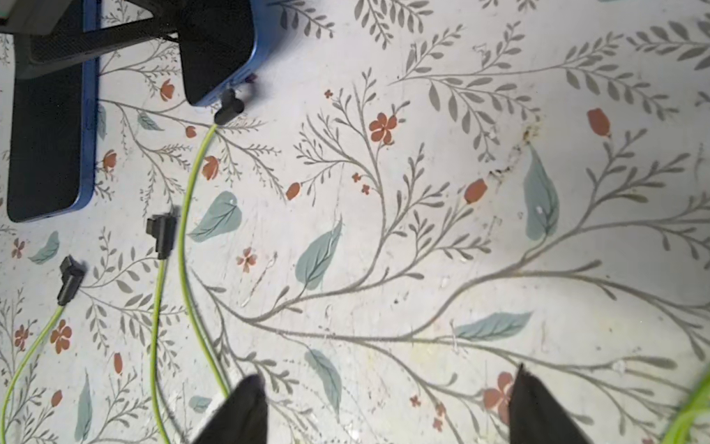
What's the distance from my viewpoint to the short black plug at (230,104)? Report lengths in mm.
228 mm
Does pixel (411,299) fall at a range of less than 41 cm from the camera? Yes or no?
yes
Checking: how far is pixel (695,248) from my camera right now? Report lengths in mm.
145 mm
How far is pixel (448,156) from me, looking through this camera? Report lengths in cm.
18.5 cm
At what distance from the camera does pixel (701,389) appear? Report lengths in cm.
14.4 cm
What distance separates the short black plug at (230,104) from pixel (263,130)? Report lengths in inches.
0.8 in
